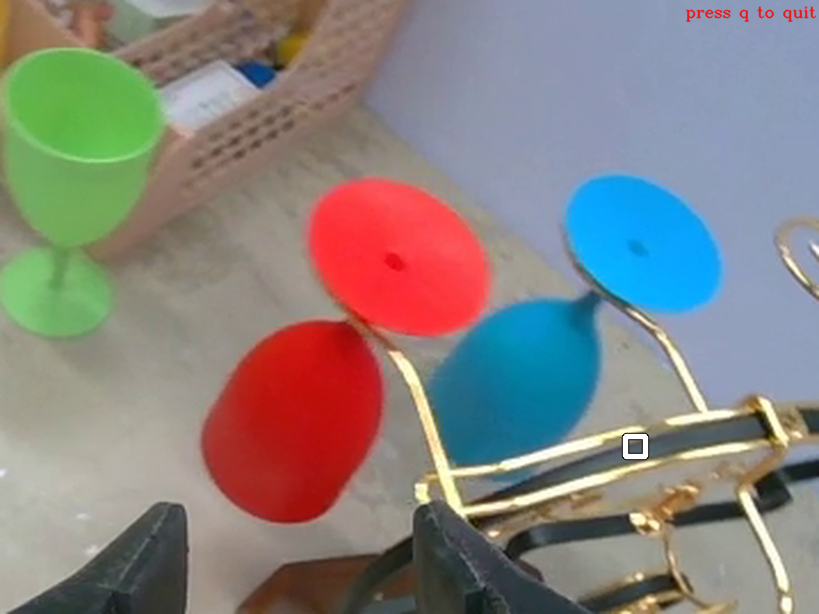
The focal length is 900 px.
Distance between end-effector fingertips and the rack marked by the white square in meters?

Roughly 0.21 m.

